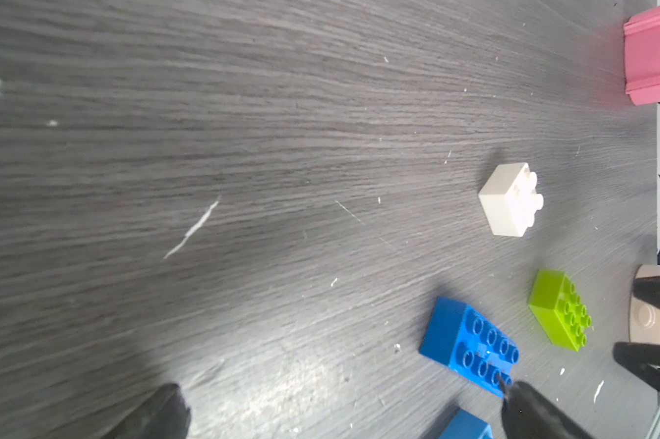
If you covered the right half of this photo with your hand, would most of the blue brick at (465,343) still be visible?
No
Would the blue brick at (465,343) be on the right or left hand side of a person looking over the camera's shoulder?
Right
